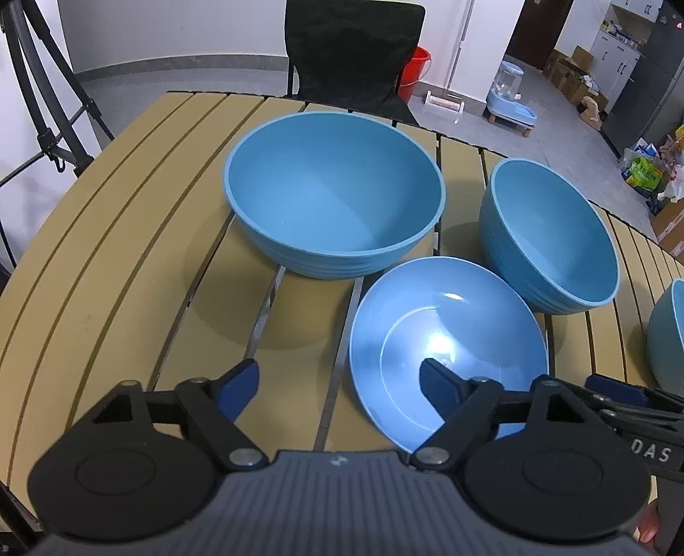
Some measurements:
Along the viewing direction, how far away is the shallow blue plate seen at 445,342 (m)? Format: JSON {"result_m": 0.217}
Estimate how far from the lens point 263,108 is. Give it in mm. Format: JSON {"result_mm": 353}
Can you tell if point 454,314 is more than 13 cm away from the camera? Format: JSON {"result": true}
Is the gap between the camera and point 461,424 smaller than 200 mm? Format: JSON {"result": true}
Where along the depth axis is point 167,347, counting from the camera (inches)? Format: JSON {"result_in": 7.8}
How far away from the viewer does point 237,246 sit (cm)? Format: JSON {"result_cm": 24.3}
